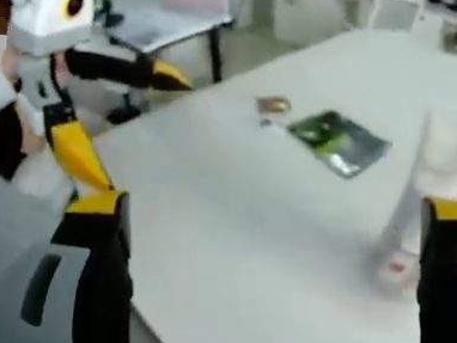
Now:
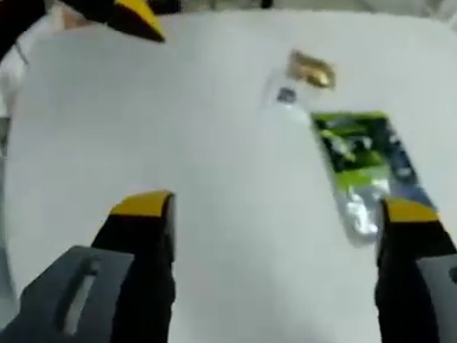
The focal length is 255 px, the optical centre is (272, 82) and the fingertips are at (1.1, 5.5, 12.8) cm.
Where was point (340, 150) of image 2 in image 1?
[311, 137]
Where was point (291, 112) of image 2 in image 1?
[272, 131]
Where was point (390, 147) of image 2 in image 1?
[344, 124]
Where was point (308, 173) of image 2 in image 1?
[298, 156]
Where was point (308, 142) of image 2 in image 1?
[290, 142]
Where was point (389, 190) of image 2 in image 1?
[354, 145]
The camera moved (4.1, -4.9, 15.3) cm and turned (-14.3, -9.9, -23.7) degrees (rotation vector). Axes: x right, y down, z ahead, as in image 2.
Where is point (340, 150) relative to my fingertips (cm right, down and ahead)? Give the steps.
Match in image 1: (311, 137)
Lens distortion: small
With the camera's turn undone = (311, 137) rotated by (14.3, 9.9, 23.7) degrees = (342, 95)
Shift in y = 95 − 150 = -55 px
Pixels from centre = 95 − 82 = 13 px
Depth = (focal length × move down − pixels from centre × move ahead) ÷ shift = (255 × (-4.9) − 13 × 15.3) ÷ (-55) = (-1249.5 − 198.9) ÷ (-55) = -1448.4 ÷ (-55) = 26.3 cm
Right of the camera ≈ 7.4 cm
Down from the camera ≈ 7.4 cm
Offset = (right, down, depth) − fingertips = (7.4, 7.4, 26.3) − (1.1, 5.5, 12.8) = (6.3, 1.9, 13.5) cm
Is that point where the fingertips would close? no
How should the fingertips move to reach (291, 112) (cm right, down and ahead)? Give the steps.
Match in image 1: (272, 131)
Lens distortion: small
With the camera's turn undone = (272, 131) rotated by (14.3, 9.9, 23.7) degrees = (308, 73)
Shift in y = 73 − 112 = -39 px
Pixels from centre = 73 − 82 = -9 px
Depth = (focal length × move down − pixels from centre × move ahead) ÷ shift = (255 × (-4.9) − (-9) × 15.3) ÷ (-39) = (-1249.5 − (-137.7)) ÷ (-39) = -1111.8 ÷ (-39) = 28.5 cm
Right of the camera = (x − centre x) × depth ÷ focal length = (291 − 272) × 28.5 ÷ 255 = 2.1 cm
Down from the camera = (y − centre y) × depth ÷ focal length = (112 − 82) × 28.5 ÷ 255 = 3.4 cm
Offset = (right, down, depth) − fingertips = (2.1, 3.4, 28.5) − (1.1, 5.5, 12.8) = (1.0, -2.1, 15.7) cm
Is that point where the fingertips would close? no
